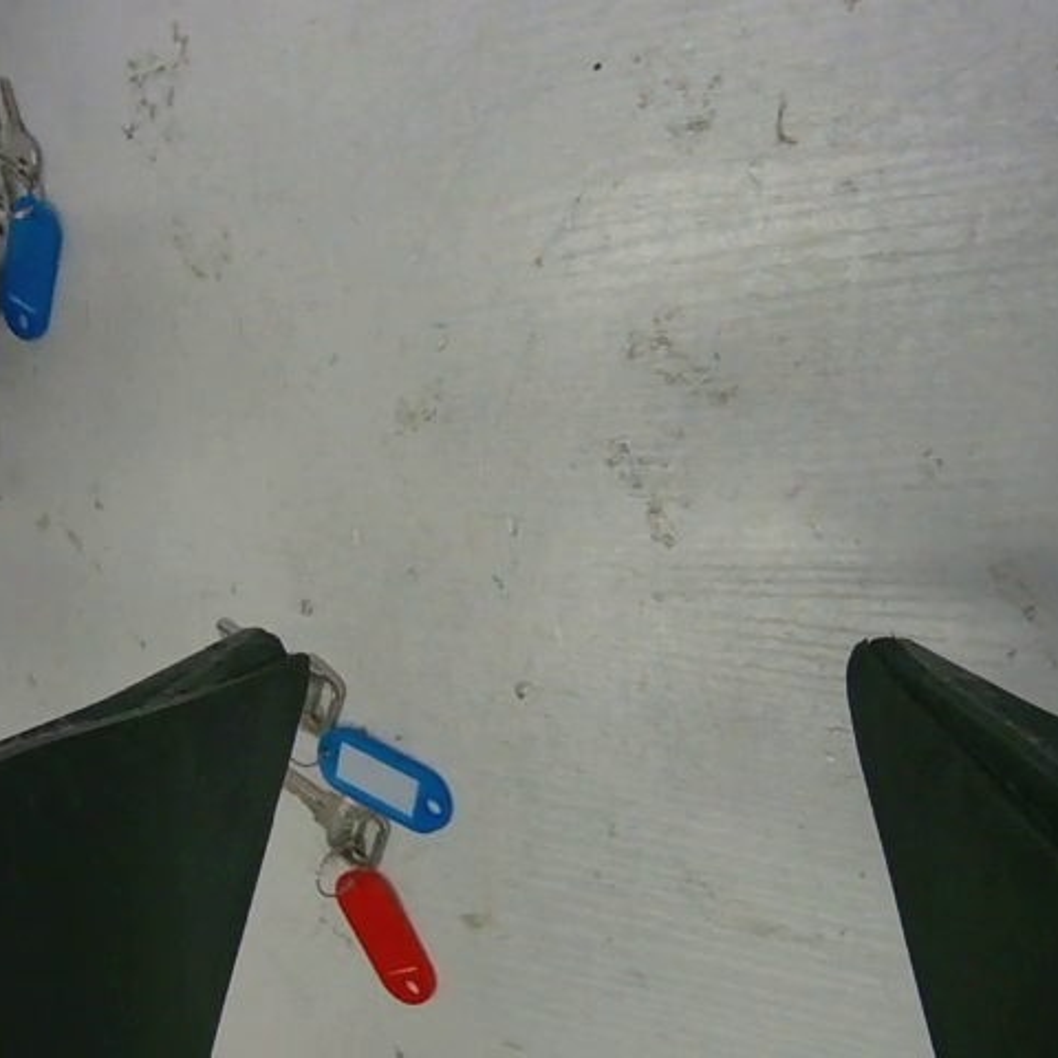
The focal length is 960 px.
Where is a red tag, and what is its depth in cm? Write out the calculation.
Location: (366, 893)
Opposite edges: (352, 871), (421, 1001)
Size in the image = √((421 − 352)² + (1001 − 871)²) = 147 px
True size ≈ 4.8 cm
Depth = focal length × true size ÷ size in the image = 960 × 4.8 ÷ 147 = 31.3 cm
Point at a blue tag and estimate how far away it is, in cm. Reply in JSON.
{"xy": [380, 776], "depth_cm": 29.3}
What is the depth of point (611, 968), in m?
0.27
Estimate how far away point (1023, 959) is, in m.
0.09
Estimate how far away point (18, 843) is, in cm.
7.5
